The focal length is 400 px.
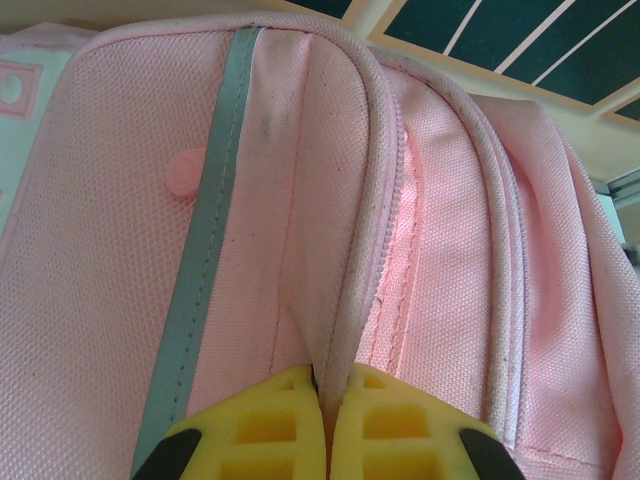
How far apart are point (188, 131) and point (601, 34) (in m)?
0.444

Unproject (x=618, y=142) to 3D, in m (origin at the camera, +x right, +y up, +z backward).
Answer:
(0.439, 0.146, -0.572)

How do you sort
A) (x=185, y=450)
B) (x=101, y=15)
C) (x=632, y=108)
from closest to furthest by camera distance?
(x=185, y=450)
(x=101, y=15)
(x=632, y=108)

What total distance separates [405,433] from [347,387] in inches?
0.55

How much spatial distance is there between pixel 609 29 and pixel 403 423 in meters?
0.464

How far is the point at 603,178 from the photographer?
2.259ft

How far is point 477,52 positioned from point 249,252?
383 millimetres

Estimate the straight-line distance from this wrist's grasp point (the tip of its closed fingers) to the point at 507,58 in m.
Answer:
0.421

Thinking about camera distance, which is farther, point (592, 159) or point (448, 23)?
point (592, 159)

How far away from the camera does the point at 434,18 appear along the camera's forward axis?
346 mm

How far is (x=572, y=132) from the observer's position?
53.7 centimetres

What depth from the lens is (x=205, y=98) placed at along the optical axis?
0.112 m

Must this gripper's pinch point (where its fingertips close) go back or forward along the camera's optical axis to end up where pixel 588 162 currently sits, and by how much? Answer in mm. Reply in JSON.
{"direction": "forward", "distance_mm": 533}

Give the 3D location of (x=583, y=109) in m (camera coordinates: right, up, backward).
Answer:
(0.333, 0.167, -0.491)

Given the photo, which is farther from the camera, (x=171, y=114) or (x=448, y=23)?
(x=448, y=23)

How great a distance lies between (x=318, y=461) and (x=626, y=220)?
83.5 cm

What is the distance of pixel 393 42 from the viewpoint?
366 millimetres

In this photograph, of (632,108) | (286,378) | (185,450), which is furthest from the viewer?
(632,108)

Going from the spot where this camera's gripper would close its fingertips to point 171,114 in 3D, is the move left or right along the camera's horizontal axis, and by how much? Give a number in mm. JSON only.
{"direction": "left", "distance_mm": 43}

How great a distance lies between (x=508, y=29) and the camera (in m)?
0.363

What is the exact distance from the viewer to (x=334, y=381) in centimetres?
8.0

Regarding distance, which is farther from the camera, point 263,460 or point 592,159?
point 592,159

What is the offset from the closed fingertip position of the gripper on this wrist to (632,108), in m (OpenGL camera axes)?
(0.398, 0.204, -0.404)

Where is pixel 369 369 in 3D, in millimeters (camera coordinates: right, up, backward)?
(11, -28, -86)

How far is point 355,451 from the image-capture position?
0.058 metres

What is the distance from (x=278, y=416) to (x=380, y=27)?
1.186 feet

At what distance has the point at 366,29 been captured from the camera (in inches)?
13.77
